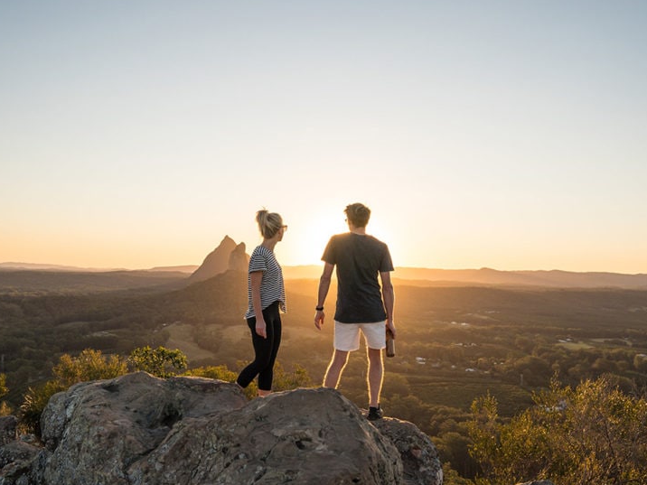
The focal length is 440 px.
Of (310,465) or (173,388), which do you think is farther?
(173,388)

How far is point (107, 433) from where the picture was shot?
6035 mm

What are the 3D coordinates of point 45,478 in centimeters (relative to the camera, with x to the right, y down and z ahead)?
(-383, 327, 629)

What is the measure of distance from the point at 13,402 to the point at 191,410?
69.8 metres

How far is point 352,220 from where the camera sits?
777 cm

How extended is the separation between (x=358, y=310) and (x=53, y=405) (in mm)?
5400

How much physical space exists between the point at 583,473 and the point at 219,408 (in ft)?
74.2

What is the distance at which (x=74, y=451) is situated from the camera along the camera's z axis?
19.8ft

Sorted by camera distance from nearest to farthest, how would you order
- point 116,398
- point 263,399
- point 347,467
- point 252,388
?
point 347,467
point 263,399
point 116,398
point 252,388

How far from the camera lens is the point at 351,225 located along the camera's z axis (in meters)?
7.82

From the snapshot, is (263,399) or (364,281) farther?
(364,281)

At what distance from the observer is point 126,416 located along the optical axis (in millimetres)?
6670

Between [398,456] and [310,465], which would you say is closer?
[310,465]

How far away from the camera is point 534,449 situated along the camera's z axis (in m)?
24.1

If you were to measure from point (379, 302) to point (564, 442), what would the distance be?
23.6 m

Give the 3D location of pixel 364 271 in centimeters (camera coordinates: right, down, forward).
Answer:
(70, 50, 753)

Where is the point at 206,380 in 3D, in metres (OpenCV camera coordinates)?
(-2.08, 2.48, 8.03)

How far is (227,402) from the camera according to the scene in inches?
290

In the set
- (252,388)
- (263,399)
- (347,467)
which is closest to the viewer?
(347,467)

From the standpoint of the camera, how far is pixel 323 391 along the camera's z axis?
5.92m

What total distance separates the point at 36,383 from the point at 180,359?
150 ft

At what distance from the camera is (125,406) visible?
699 cm

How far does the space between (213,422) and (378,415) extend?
345 centimetres
